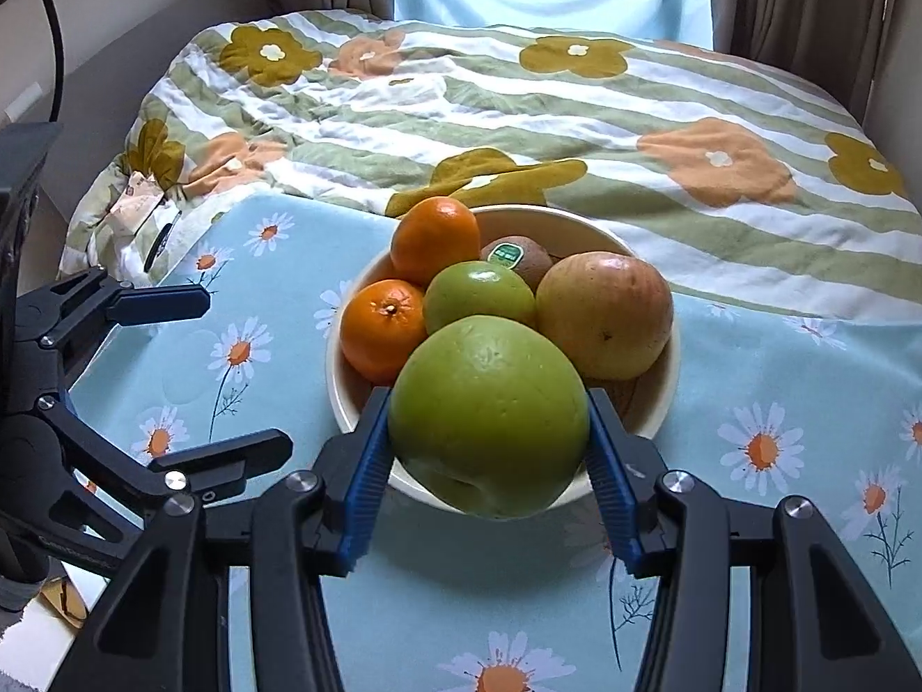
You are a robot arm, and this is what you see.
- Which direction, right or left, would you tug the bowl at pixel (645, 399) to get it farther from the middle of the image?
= right
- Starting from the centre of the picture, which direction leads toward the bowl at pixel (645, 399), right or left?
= right
